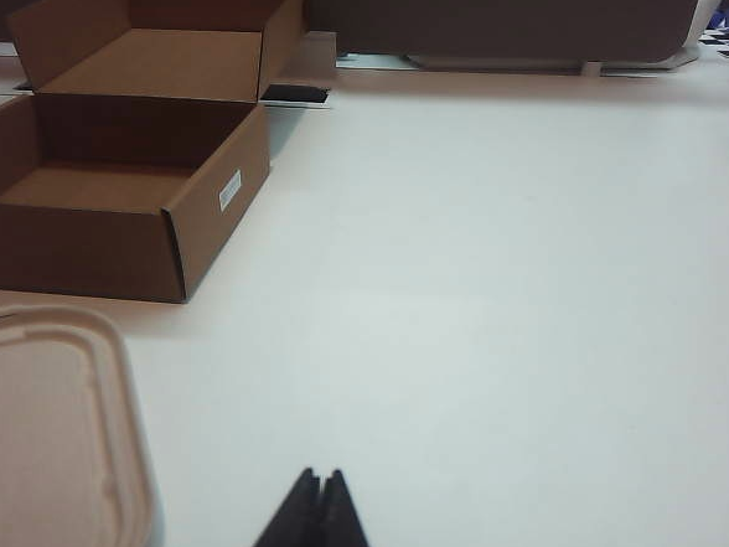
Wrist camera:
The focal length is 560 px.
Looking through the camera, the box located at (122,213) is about 30.9 centimetres away.
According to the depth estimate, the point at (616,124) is 58.2 centimetres from the camera.
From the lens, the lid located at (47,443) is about 25.7 centimetres away.
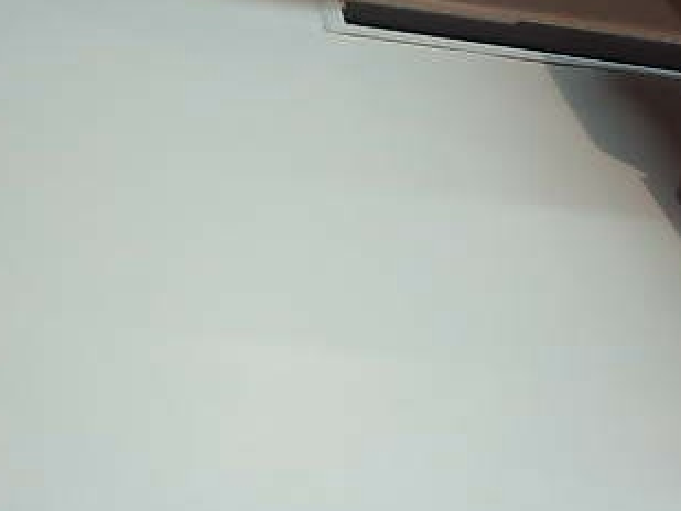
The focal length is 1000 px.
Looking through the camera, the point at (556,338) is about 40.6 centimetres away.
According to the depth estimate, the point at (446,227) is 46.4 centimetres from the camera.
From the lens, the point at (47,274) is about 37.3 centimetres away.
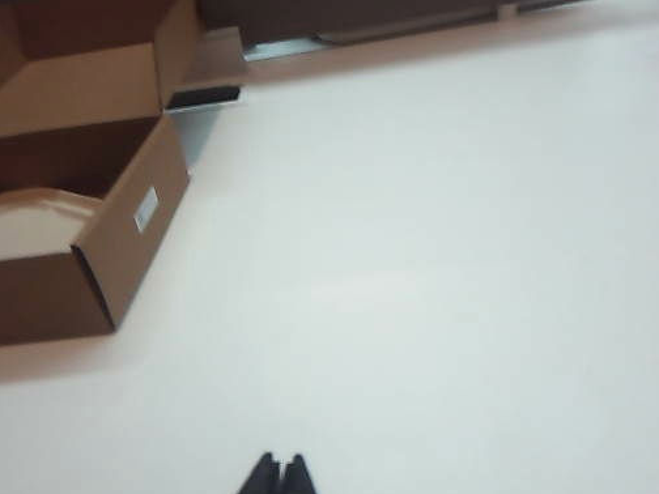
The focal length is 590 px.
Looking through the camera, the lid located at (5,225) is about 46.6 centimetres away.
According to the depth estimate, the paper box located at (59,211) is 46.7 centimetres from the camera.
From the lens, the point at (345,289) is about 34.6 centimetres away.
